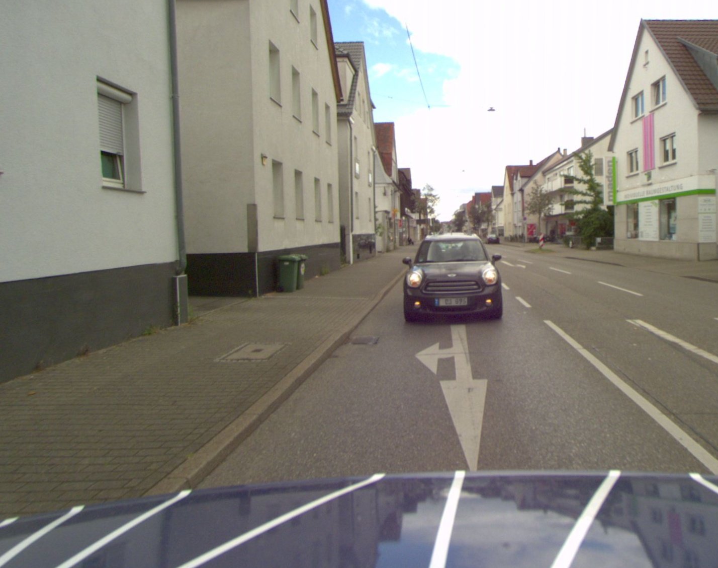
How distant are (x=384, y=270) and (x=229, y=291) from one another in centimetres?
972

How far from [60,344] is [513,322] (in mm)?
6256

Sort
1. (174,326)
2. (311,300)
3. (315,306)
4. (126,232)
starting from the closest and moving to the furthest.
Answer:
(126,232)
(174,326)
(315,306)
(311,300)

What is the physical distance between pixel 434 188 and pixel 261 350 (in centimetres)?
3453

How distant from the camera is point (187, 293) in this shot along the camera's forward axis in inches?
343

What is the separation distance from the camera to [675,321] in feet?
22.9

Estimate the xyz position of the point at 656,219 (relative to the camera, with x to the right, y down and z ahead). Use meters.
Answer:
(15.47, -3.27, 20.94)

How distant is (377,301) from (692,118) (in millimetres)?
17081

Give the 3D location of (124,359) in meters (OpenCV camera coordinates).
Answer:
(-2.89, 0.93, 6.91)

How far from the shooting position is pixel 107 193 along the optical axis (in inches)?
287

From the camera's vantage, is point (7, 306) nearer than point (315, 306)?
Yes

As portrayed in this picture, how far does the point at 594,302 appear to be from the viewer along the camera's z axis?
29.9 ft

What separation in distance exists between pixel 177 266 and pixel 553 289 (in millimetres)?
8486

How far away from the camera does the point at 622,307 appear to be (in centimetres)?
840

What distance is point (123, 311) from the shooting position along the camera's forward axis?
7250mm

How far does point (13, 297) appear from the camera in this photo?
222 inches

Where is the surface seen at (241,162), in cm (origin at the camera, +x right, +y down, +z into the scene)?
(-256, -282, 1118)

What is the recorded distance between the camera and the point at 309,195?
1544 centimetres

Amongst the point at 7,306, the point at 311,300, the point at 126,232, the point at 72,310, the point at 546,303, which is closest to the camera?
the point at 7,306

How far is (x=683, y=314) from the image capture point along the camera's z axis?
7.49m

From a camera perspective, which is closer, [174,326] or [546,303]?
[174,326]

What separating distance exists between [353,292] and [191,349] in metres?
6.19

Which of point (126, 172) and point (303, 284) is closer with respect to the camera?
point (126, 172)
